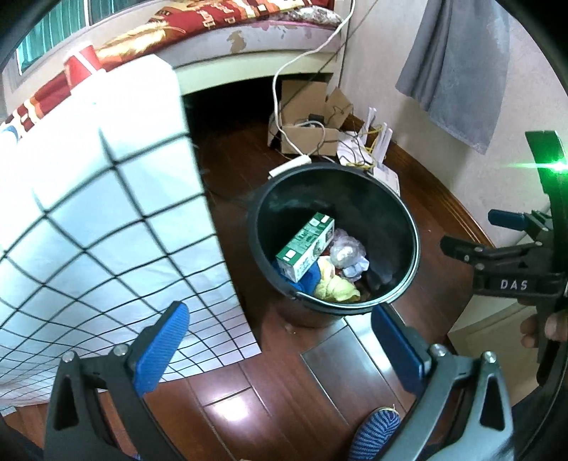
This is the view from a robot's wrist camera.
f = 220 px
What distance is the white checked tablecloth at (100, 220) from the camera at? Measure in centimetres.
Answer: About 8.7 centimetres from the camera.
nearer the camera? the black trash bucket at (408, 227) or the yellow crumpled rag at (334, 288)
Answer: It looks like the black trash bucket is nearer.
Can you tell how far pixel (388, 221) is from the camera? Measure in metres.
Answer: Approximately 0.329 metres.
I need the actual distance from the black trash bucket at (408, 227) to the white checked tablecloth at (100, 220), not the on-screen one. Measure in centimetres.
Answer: 34.7 centimetres or so.
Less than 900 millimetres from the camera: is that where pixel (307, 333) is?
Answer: Yes
